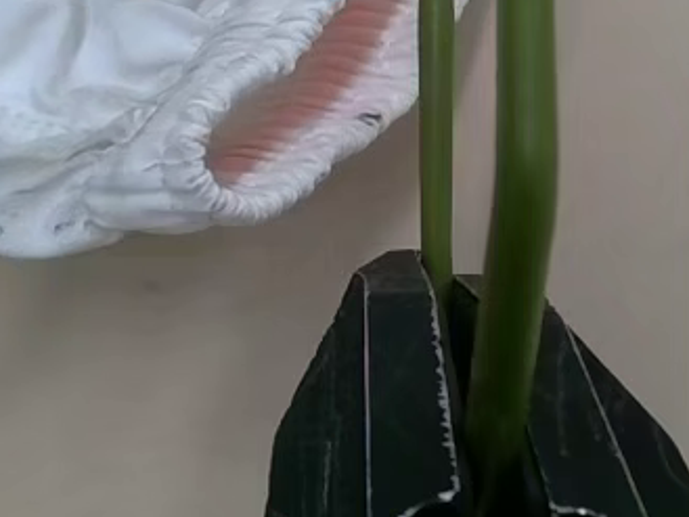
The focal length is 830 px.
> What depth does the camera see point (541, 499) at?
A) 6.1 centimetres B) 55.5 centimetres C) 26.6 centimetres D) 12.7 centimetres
A
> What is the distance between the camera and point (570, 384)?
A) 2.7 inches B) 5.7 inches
A
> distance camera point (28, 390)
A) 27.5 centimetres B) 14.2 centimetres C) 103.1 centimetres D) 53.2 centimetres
B
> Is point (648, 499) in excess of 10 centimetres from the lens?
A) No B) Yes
A
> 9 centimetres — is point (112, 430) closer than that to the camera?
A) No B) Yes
A
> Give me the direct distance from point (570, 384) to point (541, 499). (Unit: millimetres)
12 millimetres
